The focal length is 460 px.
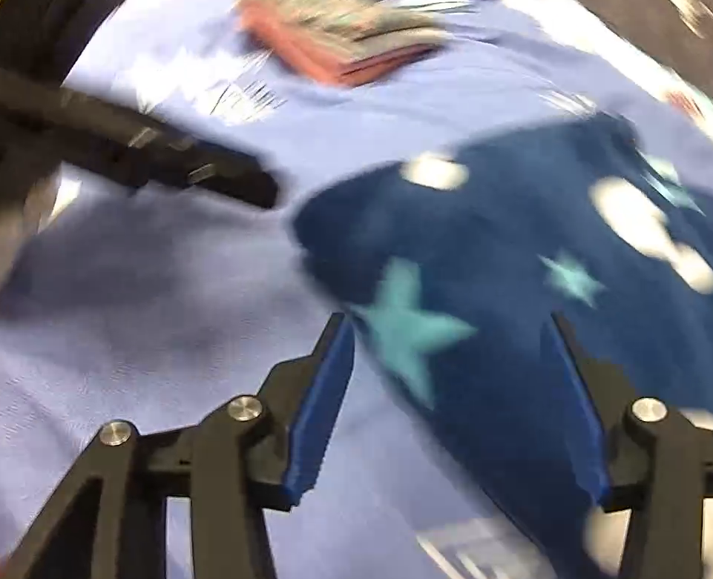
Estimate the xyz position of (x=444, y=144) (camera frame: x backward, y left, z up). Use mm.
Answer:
(-335, -67, 112)

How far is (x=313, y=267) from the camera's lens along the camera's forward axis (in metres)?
0.227

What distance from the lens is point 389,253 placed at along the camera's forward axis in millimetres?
215

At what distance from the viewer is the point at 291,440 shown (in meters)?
0.082

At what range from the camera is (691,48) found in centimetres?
78.6

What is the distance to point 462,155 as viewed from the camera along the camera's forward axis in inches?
9.78

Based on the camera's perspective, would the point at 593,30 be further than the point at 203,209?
Yes

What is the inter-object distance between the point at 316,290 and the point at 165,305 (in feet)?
0.267

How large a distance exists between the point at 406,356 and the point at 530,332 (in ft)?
0.181

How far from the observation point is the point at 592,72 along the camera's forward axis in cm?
70.0

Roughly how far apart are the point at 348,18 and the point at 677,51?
0.876 meters

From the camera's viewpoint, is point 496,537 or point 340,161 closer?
point 496,537

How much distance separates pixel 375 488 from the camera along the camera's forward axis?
192mm

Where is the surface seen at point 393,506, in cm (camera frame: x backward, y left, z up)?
(-18.9, -1.2, -9.8)

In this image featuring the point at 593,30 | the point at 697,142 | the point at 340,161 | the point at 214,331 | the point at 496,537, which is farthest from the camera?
the point at 593,30

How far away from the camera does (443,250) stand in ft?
0.687

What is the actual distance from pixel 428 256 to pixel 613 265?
9.9cm

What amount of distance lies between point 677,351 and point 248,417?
0.196 m

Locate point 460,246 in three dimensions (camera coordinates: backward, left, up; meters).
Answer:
(-0.209, -0.049, 0.020)

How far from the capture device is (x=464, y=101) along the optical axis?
420mm

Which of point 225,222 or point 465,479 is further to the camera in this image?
point 225,222

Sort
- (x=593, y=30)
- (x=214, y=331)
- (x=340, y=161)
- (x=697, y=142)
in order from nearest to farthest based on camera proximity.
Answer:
(x=214, y=331) → (x=340, y=161) → (x=697, y=142) → (x=593, y=30)

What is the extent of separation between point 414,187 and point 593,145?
0.495ft
